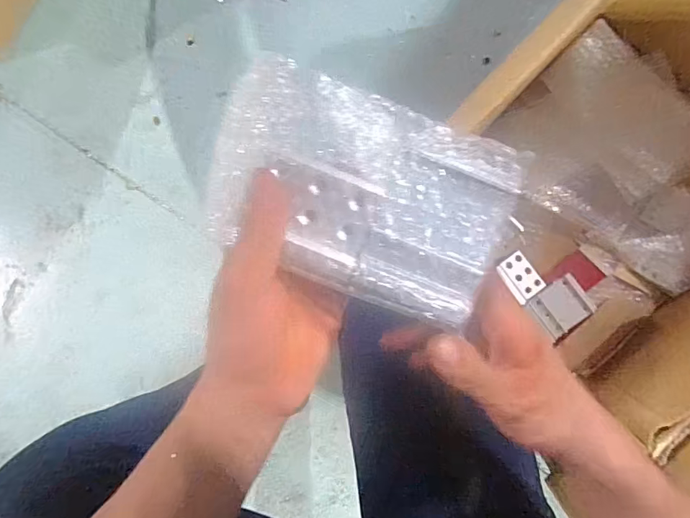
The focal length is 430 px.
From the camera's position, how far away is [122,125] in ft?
2.48

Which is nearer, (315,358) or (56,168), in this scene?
(315,358)

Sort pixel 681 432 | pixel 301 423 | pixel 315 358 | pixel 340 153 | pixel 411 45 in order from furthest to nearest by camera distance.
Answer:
pixel 301 423
pixel 411 45
pixel 681 432
pixel 315 358
pixel 340 153

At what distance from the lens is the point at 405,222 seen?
24.1cm

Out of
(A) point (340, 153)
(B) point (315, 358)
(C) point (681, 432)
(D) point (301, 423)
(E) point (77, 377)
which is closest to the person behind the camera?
(A) point (340, 153)

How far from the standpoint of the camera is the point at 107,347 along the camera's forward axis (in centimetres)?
82.8

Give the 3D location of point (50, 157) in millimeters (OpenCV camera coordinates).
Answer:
(-537, -185, 783)

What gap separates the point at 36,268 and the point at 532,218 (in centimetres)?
88.7

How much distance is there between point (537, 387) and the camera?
0.788 ft

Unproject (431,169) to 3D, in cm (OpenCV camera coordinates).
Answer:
(4.8, -4.9, 23.6)

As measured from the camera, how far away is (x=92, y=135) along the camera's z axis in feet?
2.52

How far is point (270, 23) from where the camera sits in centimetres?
70.6

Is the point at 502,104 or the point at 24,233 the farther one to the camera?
the point at 24,233

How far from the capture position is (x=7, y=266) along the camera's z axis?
82.5cm

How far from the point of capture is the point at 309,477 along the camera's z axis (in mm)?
760

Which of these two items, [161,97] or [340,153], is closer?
[340,153]

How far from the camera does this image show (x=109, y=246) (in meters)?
0.79

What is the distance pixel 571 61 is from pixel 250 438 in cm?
62.1

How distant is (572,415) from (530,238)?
0.45 metres

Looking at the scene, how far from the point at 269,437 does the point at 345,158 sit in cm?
16.2

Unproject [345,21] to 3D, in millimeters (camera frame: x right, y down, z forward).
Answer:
(1, -370, 666)

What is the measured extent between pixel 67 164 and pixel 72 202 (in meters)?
0.07

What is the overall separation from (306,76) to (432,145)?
533mm
